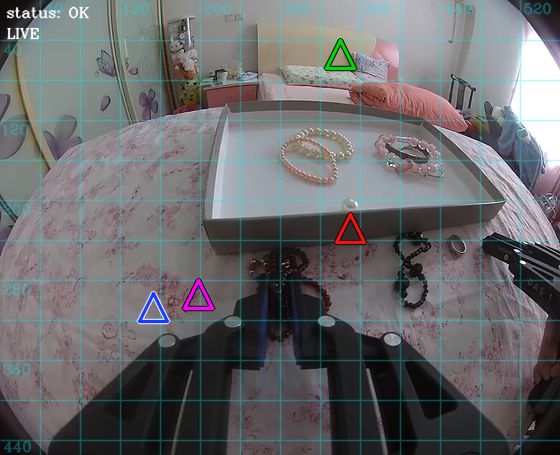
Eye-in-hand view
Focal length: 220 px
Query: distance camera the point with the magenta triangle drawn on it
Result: It's about 122 mm away.
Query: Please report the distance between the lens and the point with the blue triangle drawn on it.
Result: The point with the blue triangle drawn on it sits about 113 mm away.
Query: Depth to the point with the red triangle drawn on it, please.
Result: About 132 mm.
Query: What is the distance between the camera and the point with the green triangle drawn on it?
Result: 1507 mm or so.
